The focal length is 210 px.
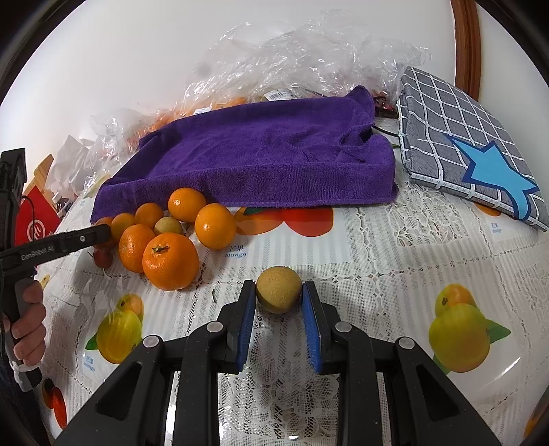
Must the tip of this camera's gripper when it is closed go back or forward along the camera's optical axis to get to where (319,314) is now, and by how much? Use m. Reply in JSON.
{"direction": "back", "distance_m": 0.048}

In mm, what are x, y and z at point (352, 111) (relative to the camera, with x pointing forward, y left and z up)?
(249, -104, 172)

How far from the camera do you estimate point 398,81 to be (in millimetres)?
224

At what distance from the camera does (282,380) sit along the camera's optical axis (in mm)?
93

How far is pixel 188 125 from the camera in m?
0.327

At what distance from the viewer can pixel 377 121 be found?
0.923 feet

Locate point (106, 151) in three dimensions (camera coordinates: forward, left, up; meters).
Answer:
(0.322, 0.377, 0.179)

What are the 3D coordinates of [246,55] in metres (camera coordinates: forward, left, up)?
(0.319, 0.066, 0.369)

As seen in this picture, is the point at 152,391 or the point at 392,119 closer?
the point at 152,391

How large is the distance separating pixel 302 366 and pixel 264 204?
126 mm

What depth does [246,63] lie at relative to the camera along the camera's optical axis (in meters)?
0.330

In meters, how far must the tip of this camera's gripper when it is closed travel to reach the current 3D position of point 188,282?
0.063

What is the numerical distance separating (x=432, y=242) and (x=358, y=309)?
0.275ft

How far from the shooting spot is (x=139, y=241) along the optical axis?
0.459 ft

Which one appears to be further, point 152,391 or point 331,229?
point 331,229

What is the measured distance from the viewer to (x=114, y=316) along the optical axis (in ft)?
0.417

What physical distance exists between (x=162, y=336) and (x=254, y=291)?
0.261 ft

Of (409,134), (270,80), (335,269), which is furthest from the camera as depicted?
(270,80)

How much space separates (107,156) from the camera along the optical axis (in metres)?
0.324

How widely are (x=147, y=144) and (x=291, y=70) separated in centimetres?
28.9

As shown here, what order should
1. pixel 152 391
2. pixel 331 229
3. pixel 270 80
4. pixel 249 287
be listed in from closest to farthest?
pixel 152 391 → pixel 249 287 → pixel 331 229 → pixel 270 80

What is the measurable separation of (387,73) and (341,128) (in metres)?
0.134

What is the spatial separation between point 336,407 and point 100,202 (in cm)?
32.7

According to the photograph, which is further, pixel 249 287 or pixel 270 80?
pixel 270 80

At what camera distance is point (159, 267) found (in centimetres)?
11.9

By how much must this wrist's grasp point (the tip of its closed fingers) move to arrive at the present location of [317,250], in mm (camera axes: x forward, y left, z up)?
(17, -26, 24)

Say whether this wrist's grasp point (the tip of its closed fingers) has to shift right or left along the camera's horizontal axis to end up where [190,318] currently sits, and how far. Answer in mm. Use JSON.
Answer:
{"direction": "left", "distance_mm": 60}
